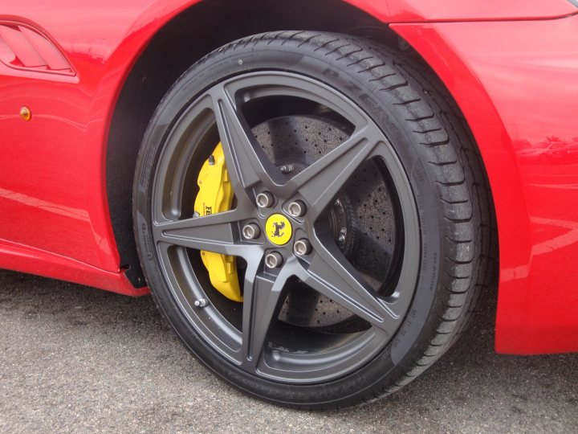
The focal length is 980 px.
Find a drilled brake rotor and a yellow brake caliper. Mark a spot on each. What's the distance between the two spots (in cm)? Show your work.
Drilled brake rotor: pixel (343, 218), depth ≈ 183.0 cm
Yellow brake caliper: pixel (213, 205), depth ≈ 188.8 cm
Offset in the image plane ≈ 24.8 cm
Depth offset = 188.8 - 183.0 = 5.8 cm
Total distance = √(offset in the image plane² + depth offset²) = √(24.8² + 5.8²) = 25.5 cm
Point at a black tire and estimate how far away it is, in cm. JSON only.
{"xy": [422, 169], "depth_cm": 158.1}
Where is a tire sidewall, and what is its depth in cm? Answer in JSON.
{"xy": [417, 179], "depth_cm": 158.9}
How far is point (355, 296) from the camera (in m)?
1.701
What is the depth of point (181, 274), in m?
1.928
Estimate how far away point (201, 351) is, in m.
1.888
